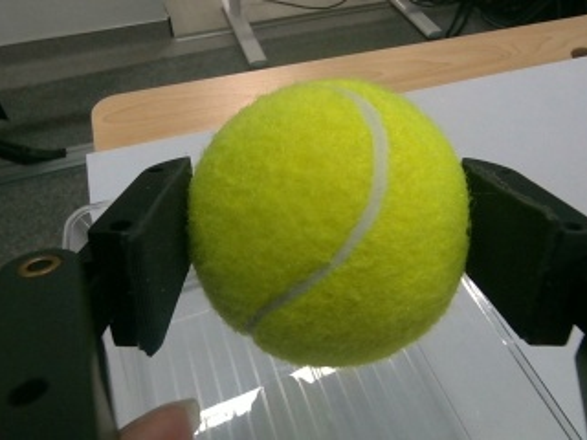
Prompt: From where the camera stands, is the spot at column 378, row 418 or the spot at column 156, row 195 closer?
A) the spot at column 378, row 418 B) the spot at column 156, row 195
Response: B

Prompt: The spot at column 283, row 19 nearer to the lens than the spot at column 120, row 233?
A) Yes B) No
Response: B

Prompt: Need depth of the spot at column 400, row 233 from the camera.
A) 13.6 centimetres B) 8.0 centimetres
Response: B

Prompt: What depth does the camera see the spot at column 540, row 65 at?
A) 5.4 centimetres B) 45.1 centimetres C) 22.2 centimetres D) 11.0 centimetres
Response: B

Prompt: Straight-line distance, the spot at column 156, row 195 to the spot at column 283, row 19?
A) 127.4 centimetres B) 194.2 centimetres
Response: B

